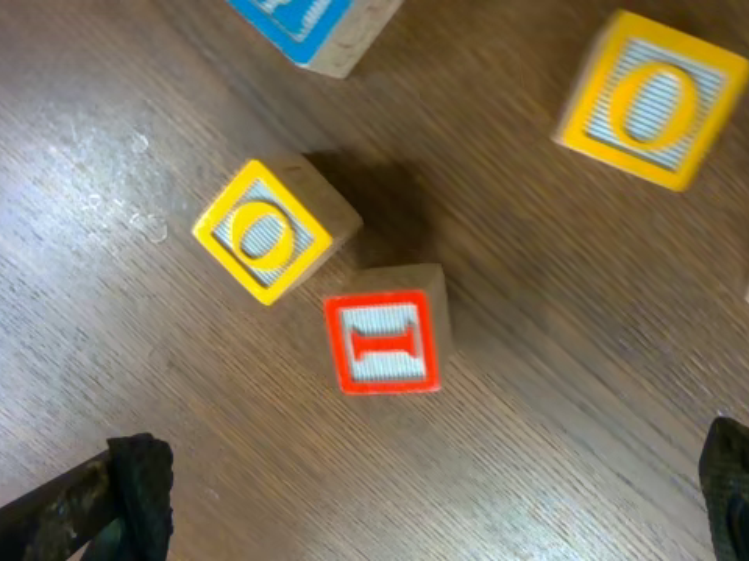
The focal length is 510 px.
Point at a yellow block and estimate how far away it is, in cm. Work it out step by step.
Location: (660, 84)
Edges: (625, 171), (683, 33)
Apparent size = √((683 − 625)² + (171 − 33)²) = 150 px
True size ≈ 3.1 cm
Depth = focal length × true size / apparent size = 510 × 3.1 / 150 = 10.5 cm
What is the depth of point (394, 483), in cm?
19.0
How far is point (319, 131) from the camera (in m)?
0.16
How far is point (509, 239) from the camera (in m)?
0.16
